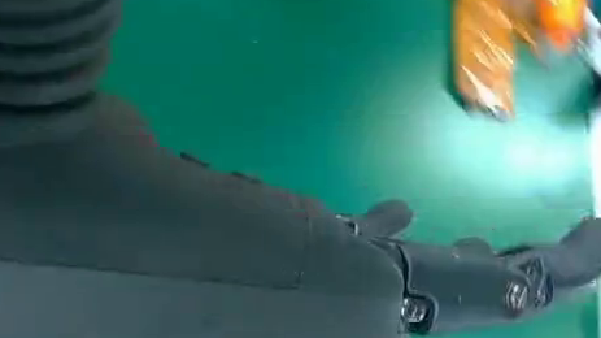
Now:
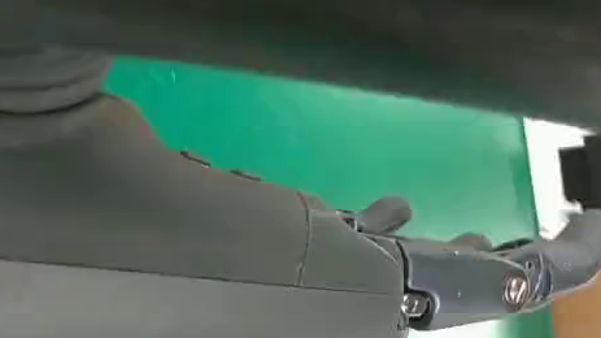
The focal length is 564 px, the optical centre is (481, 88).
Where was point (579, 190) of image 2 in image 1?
out of view
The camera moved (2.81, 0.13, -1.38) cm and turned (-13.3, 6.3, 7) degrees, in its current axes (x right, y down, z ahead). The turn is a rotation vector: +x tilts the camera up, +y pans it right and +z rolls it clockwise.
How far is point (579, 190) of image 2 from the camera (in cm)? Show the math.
Match in image 1: out of view, so can't triangulate
Estimated depth: about 99.2 cm
